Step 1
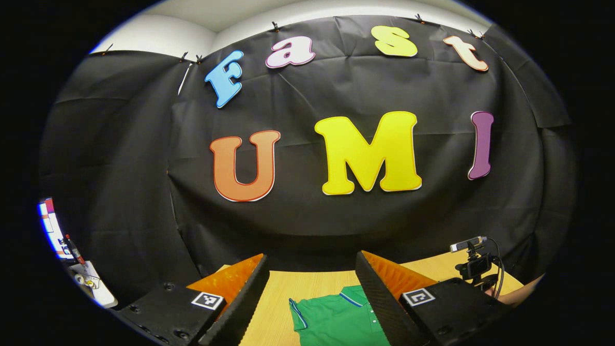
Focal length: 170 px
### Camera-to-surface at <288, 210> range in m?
Its depth is about 0.509 m.

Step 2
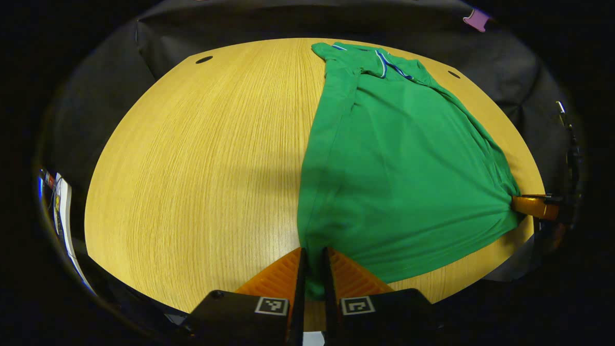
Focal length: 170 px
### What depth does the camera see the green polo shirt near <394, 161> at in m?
I'd say 0.155 m.

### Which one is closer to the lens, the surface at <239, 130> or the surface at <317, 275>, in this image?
Looks like the surface at <317, 275>.

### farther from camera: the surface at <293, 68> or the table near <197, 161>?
The surface at <293, 68> sits farther back.

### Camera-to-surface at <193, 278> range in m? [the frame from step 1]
It's 0.492 m away.

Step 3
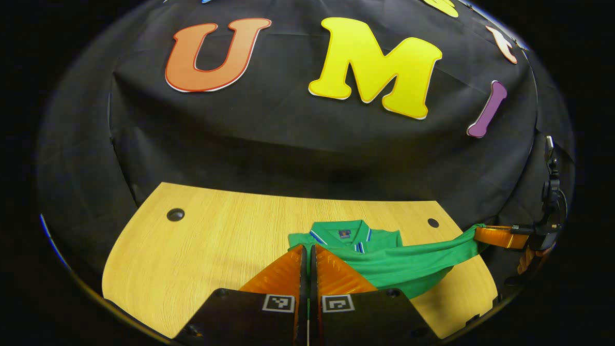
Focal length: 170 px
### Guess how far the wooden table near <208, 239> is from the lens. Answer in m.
0.299 m.

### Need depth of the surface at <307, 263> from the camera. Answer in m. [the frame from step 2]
About 0.115 m from the camera.

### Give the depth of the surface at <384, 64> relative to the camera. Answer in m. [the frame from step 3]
Looks like 0.290 m.

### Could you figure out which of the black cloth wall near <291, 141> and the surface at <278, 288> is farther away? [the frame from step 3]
I think the black cloth wall near <291, 141>.

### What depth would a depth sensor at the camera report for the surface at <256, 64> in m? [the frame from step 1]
Depth: 0.511 m.

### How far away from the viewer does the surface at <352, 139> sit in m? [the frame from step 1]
Roughly 0.458 m from the viewpoint.

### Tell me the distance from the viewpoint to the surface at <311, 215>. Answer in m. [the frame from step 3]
Estimated at 0.443 m.

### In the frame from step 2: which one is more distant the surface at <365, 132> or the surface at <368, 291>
The surface at <365, 132>.

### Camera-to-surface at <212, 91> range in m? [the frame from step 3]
Depth: 0.318 m.

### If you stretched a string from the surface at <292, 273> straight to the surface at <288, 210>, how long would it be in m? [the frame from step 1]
~0.263 m

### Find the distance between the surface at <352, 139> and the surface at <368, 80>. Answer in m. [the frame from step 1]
0.234 m or so.

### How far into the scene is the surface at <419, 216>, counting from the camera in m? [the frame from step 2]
Roughly 0.128 m.

